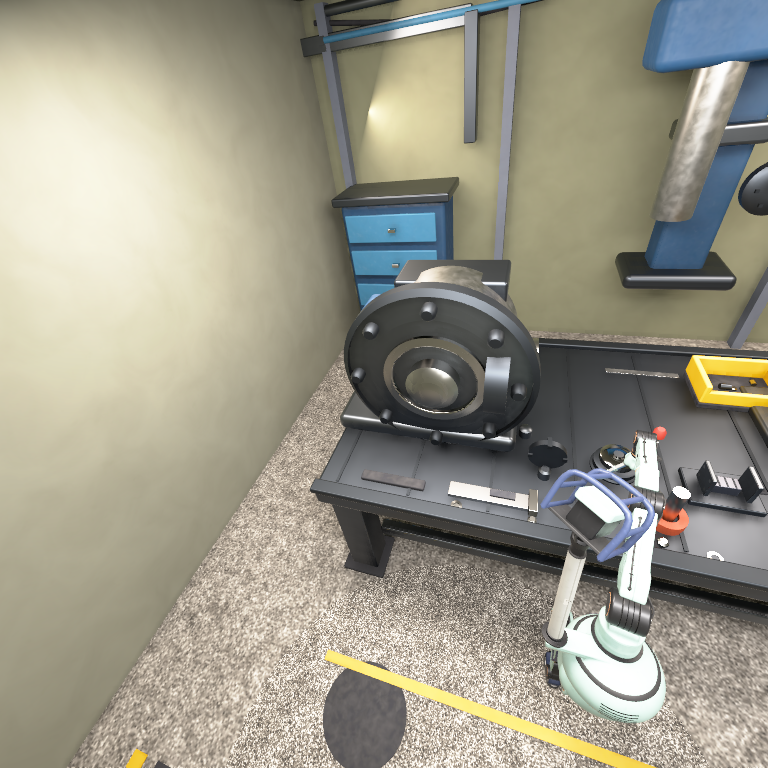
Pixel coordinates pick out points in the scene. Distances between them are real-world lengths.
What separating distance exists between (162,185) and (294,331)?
5.263 ft

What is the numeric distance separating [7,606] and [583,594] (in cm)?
289.9

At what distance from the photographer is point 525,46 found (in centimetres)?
287.3

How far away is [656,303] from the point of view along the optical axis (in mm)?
3771

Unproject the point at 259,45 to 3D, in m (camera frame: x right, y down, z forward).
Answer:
(-0.901, -2.451, 2.724)

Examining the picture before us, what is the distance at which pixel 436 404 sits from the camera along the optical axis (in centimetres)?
183.1

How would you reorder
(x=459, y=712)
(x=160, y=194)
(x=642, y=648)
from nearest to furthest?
(x=642, y=648), (x=459, y=712), (x=160, y=194)

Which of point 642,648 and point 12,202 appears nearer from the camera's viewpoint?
point 642,648

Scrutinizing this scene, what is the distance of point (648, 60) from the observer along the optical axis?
2.343 meters

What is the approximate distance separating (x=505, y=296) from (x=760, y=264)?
3.087 metres

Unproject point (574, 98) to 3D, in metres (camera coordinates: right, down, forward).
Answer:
(1.508, -2.260, 2.978)

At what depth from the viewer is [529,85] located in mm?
3010

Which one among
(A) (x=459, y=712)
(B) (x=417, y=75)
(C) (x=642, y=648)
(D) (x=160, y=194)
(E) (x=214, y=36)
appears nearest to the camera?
(C) (x=642, y=648)

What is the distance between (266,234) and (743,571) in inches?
133.81

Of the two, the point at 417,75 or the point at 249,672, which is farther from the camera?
the point at 417,75

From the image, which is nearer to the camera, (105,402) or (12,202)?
(12,202)

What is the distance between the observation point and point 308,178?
3499 mm

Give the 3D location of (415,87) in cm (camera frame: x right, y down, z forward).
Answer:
(27.1, -255.5, 324.2)

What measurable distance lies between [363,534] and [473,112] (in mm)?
3369

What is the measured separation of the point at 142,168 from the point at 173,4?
3.128 feet

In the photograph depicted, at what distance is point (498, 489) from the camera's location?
1867mm

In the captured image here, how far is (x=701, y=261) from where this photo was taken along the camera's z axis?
299.7 cm

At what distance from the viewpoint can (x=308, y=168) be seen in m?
3.482
